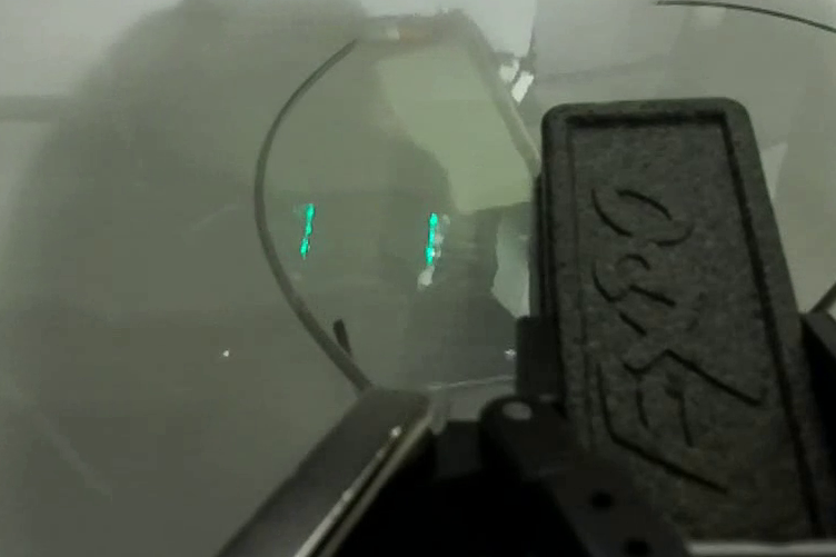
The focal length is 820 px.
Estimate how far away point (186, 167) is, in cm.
24.6
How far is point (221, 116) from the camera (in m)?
0.259
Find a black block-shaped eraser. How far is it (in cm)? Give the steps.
Location: (660, 294)
Edge pixels: (558, 357), (793, 300)
Apparent size = sqrt((793 - 558)^2 + (357 - 300)^2) = 242 px
Actual size: about 4.7 cm
Distance = focal length * actual size / apparent size = 820 * 4.7 / 242 = 15.9 cm
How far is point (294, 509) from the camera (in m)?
0.099
